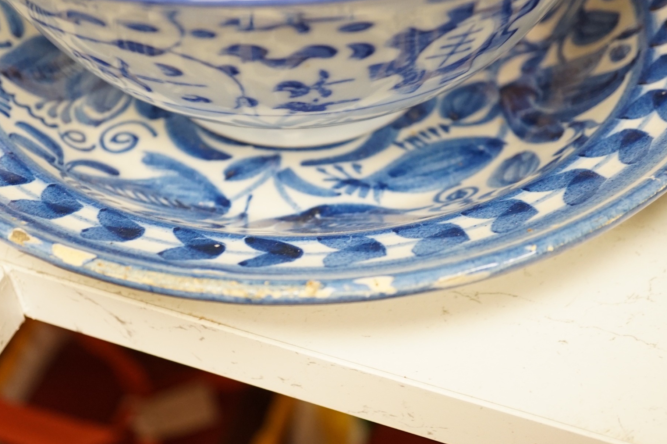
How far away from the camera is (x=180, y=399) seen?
0.56 meters

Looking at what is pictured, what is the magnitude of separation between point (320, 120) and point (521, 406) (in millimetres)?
118

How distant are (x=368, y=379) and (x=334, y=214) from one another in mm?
73

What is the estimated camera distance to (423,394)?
24 centimetres

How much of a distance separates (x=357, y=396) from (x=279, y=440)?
35cm

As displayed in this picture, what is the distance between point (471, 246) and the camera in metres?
0.22

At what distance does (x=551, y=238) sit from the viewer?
216 mm

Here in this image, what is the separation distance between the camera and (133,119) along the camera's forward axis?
33 centimetres

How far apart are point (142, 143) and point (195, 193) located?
0.14 ft

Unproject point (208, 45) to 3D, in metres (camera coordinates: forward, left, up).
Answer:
(0.21, 0.04, 0.05)

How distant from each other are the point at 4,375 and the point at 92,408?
7cm

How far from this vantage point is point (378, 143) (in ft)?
1.05

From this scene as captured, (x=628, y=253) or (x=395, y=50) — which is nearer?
(x=395, y=50)

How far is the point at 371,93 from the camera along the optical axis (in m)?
0.24

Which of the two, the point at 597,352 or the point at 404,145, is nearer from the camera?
the point at 597,352

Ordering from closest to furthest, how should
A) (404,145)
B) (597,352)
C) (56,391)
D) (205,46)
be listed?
(205,46)
(597,352)
(404,145)
(56,391)

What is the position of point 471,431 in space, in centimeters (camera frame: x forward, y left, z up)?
(24, -5, -7)

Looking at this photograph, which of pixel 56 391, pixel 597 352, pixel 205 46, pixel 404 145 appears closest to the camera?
pixel 205 46

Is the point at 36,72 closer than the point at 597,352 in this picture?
No

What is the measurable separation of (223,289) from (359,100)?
0.26 ft

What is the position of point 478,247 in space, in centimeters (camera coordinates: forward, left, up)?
(22, -4, -1)

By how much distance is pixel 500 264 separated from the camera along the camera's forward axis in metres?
0.21

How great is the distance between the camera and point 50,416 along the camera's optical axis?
53 centimetres
